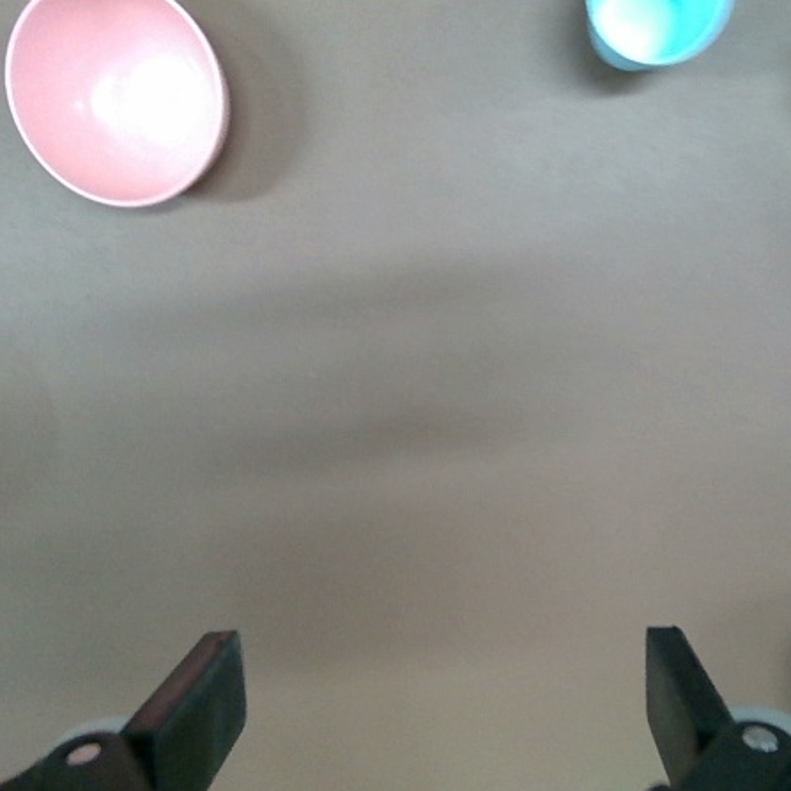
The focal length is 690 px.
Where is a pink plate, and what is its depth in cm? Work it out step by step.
Position in the image: (112, 71)
Edge pixels: (41, 163), (189, 16)
Size in the image = sqrt((189 - 41)**2 + (163 - 16)**2) = 209 px
Physical size ~ 13.6 cm
Distance from the camera = focal length * physical size / size in the image = 690 * 13.6 / 209 = 44.9 cm
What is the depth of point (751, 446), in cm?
52.4
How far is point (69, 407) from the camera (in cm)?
53.6
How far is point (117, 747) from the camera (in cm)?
10.6
